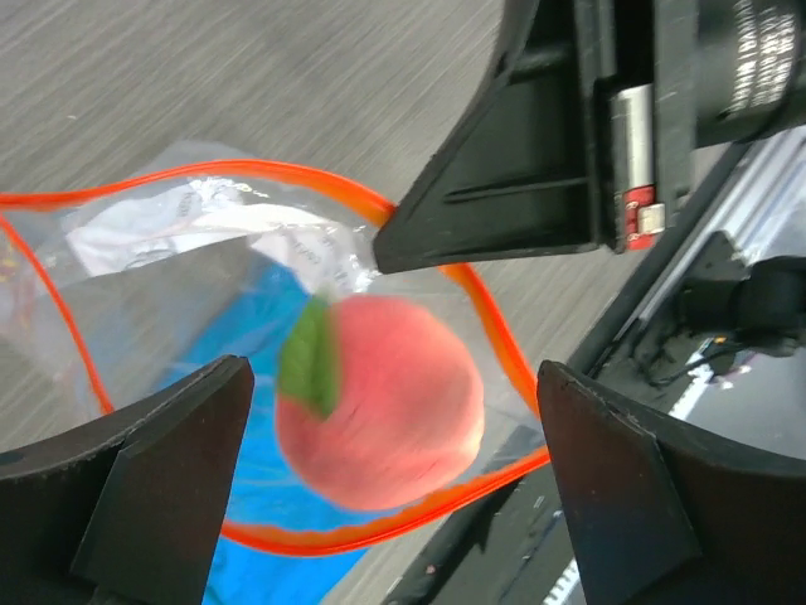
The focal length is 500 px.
range to the red fruit located at 401,434 = 0.173 m
the red fruit located at 401,434 lateral displacement = right 0.002 m
